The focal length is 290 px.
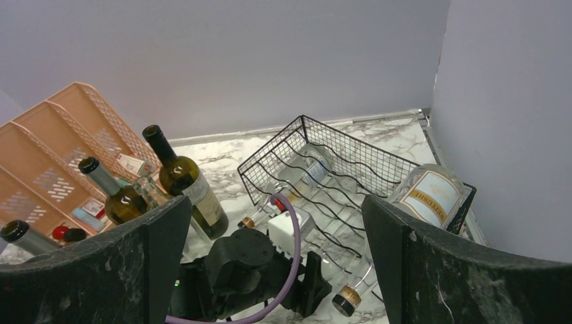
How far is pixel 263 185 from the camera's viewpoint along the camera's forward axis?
735mm

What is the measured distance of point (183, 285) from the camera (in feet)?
1.159

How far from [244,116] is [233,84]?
0.110m

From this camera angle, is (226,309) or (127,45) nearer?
(226,309)

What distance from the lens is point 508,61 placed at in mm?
464

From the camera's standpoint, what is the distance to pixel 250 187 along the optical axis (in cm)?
73.9

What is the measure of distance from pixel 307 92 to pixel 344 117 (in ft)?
0.458

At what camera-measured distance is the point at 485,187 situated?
572mm

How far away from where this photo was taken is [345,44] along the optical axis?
70.5cm

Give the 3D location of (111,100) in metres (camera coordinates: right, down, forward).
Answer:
(-0.511, -0.183, 0.843)

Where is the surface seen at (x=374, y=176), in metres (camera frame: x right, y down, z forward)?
(0.204, 0.030, 0.688)

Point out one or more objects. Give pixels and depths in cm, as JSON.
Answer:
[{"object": "labelled bottle", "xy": [428, 196], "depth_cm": 40.3}]

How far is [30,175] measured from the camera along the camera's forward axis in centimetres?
68.8

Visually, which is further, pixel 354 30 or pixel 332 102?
pixel 332 102

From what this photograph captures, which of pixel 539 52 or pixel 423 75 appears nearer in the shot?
pixel 539 52

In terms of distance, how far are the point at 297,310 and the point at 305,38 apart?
581mm

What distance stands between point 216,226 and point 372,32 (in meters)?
0.567

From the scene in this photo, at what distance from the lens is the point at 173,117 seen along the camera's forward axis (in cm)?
87.9
